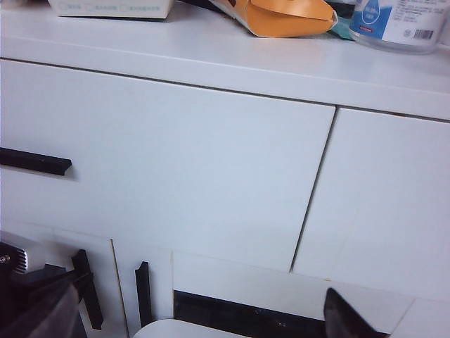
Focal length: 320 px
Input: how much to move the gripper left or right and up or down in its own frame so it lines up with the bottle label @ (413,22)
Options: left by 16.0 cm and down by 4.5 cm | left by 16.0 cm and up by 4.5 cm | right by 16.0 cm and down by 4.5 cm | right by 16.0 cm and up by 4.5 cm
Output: right by 16.0 cm and up by 4.5 cm
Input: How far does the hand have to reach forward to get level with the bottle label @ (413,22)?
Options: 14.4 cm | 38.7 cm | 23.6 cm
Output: 23.6 cm
